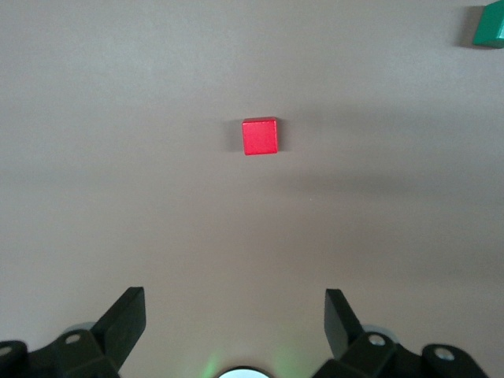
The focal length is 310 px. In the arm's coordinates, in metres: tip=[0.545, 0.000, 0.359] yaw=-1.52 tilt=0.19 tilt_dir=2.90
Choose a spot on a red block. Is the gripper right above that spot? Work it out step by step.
Red block: pixel (260, 130)
Spot straight below the gripper: (259, 171)
Error right in the image ≈ 0.004 m
Error up in the image ≈ 0.073 m
Image right, in the arm's axes = (cos(yaw), sin(yaw)) = (cos(-1.52), sin(-1.52)) = (0.051, -0.999)
Image up, in the arm's axes = (-sin(yaw), cos(yaw)) = (0.999, 0.051)
Move = error right · image right + error up · image up = 0.004 · (0.051, -0.999) + 0.073 · (0.999, 0.051) = (0.073, 0.000) m
Target = tip + move = (0.545, 0.000) + (0.073, 0.000) = (0.618, 0.000) m
Distance to move = √(0.073² + 0.000²) = 0.073 m
Lined up (within 0.02 m)? 0.073 ≥ 0.02, so no
